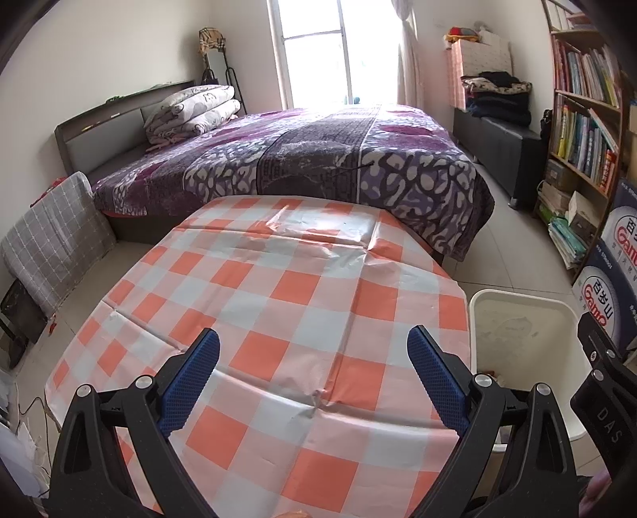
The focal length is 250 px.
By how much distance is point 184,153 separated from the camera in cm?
88.1

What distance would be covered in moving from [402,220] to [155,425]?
559 millimetres

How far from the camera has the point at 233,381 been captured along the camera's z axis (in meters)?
0.239

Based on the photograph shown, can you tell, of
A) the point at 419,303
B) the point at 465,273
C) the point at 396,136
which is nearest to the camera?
the point at 419,303

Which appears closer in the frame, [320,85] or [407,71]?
[407,71]

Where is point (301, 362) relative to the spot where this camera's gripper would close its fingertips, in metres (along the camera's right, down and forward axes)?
(-0.013, 0.073, 0.121)

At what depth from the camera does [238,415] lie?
0.208 metres

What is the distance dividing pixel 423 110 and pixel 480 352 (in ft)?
7.702

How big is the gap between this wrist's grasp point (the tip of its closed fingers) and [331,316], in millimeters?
166

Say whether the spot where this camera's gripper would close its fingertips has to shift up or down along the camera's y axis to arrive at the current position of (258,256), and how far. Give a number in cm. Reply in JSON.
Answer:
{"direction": "up", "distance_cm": 4.7}

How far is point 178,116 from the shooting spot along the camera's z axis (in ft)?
4.160

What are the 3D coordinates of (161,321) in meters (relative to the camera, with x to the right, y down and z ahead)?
(-0.229, 0.087, 0.312)

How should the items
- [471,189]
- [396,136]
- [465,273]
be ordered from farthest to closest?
[465,273], [396,136], [471,189]

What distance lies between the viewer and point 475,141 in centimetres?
132.1

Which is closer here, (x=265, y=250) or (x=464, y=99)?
(x=265, y=250)

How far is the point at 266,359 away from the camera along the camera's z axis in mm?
259

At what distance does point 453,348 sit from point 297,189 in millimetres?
476

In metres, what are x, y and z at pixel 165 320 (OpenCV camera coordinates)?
(-0.223, 0.084, 0.313)

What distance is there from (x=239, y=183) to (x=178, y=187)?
0.258 metres

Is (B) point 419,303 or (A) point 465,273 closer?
(B) point 419,303

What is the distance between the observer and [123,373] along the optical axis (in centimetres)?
24.0

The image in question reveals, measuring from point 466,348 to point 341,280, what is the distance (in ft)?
0.612

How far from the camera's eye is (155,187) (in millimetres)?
735

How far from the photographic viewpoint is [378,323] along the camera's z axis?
27.8cm

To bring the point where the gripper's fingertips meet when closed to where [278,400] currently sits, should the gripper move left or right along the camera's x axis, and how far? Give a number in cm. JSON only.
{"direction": "left", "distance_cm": 3.5}

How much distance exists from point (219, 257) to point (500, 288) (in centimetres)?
76.4

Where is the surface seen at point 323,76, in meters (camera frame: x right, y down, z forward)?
(0.102, -1.960, 2.026)
